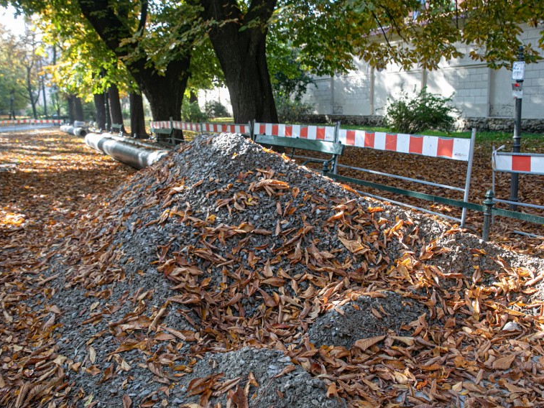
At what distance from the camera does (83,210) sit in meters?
8.01

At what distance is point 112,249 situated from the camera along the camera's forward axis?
4.86 meters

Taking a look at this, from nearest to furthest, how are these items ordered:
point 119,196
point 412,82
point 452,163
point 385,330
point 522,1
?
1. point 385,330
2. point 119,196
3. point 522,1
4. point 452,163
5. point 412,82

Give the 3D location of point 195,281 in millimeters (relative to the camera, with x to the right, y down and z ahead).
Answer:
(-658, 661, 4049)

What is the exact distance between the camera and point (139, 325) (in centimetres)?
366

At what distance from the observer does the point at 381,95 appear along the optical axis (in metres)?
24.7

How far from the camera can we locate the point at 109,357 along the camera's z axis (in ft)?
11.1

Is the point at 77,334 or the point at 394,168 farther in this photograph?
the point at 394,168

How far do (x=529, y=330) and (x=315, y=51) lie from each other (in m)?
9.84

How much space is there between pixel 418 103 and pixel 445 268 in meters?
12.0

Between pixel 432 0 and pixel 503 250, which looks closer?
pixel 503 250

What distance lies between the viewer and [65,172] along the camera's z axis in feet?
41.4

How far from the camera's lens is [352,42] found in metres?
12.1

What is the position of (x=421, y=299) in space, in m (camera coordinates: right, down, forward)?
(1.21, 0.77, 3.85)

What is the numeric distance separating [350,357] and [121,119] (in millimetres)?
22803

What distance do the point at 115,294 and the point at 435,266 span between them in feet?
9.39

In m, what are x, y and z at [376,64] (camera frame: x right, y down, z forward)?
(2.51, -3.34, 11.35)

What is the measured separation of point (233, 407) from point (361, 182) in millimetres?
3475

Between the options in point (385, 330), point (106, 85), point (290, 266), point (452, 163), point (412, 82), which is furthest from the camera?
point (412, 82)

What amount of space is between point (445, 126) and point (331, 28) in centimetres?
691

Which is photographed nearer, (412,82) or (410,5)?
(410,5)

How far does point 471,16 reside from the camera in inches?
403

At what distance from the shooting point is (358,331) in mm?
3431
